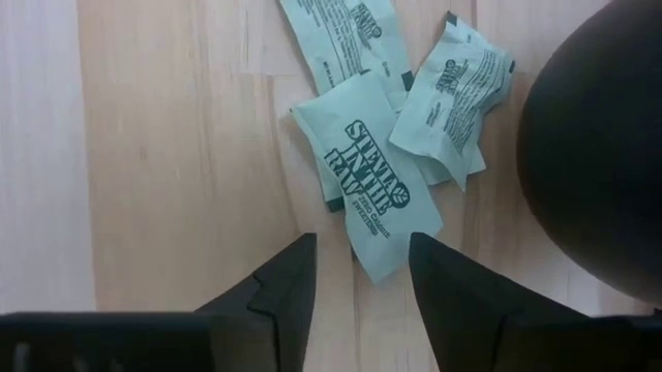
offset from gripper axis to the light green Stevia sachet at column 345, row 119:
0.006 m to the left, 0.038 m up
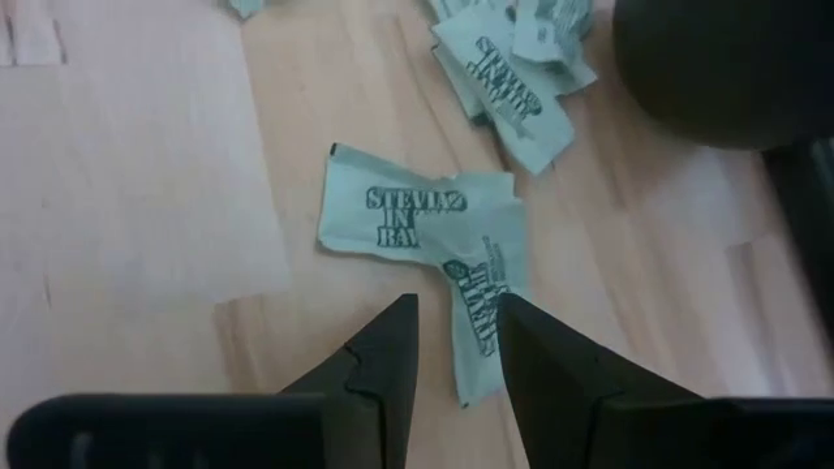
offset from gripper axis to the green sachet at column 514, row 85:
0.023 m to the right, 0.053 m up
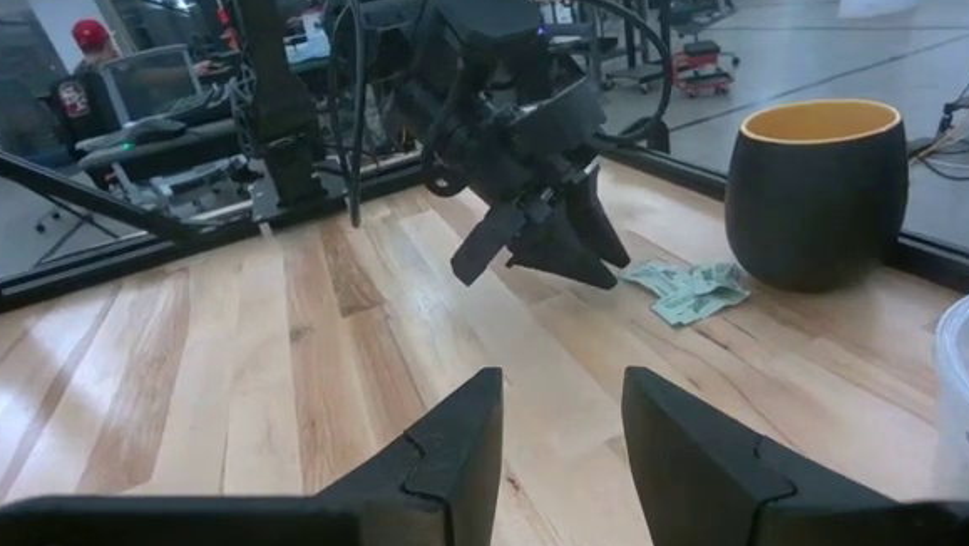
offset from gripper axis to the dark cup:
0.164 m to the right, 0.002 m up
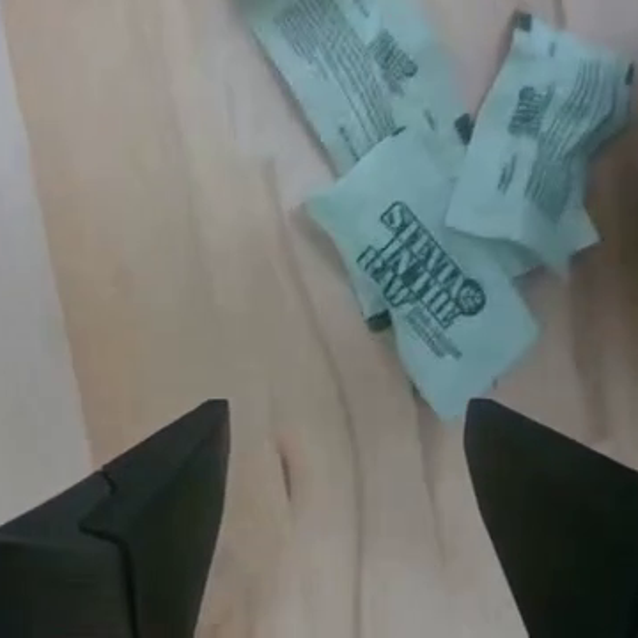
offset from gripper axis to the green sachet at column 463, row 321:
0.030 m to the right, 0.007 m up
